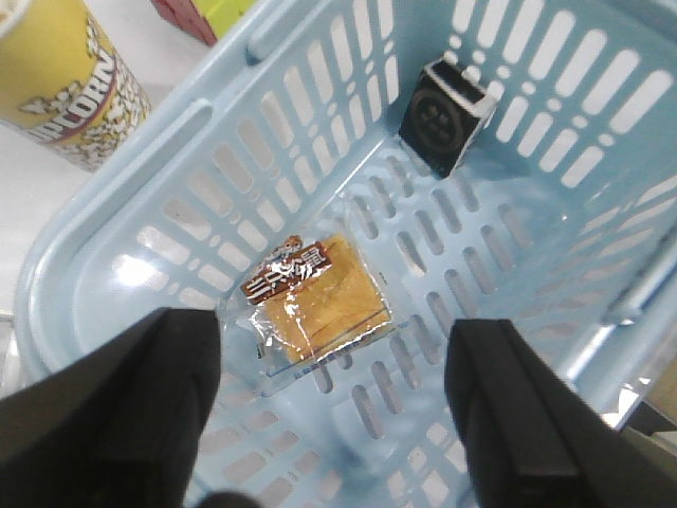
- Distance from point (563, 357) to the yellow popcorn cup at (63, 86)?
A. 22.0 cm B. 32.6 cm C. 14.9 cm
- B.
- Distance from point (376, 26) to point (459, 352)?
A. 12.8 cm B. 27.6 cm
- B.
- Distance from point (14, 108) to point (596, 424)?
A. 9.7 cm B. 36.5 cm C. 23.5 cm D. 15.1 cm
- B.
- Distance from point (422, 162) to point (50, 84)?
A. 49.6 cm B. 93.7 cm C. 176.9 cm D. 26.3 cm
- D.
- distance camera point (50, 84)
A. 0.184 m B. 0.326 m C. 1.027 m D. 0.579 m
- B.
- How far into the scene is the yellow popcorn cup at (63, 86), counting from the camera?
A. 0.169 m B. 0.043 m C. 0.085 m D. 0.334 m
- D.
